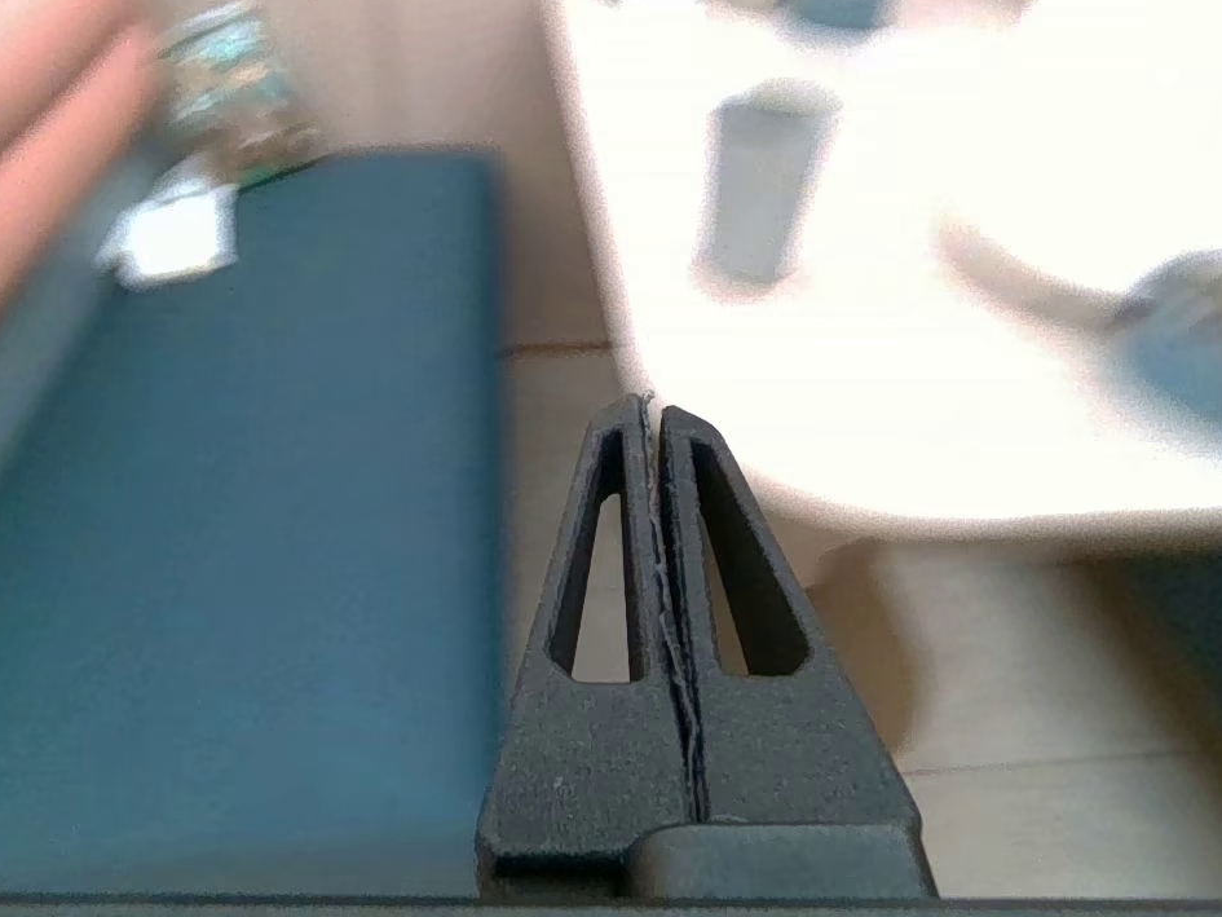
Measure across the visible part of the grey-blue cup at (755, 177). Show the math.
Physical size ≈ 6.2 cm
Endpoints: (712, 164), (806, 192)
Size in pixels = √((806 − 712)² + (192 − 164)²) = 98 px
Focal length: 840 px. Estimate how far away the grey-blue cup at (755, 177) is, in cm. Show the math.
Distance = focal length × physical size ÷ size in pixels = 840 × 6.2 ÷ 98 = 53.1 cm
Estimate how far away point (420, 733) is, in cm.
61.3
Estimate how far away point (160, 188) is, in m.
1.23
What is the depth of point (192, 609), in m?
0.69
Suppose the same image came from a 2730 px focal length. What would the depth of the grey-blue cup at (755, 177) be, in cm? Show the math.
Distance = focal length × physical size ÷ size in pixels = 2730 × 6.2 ÷ 98 = 172.7 cm
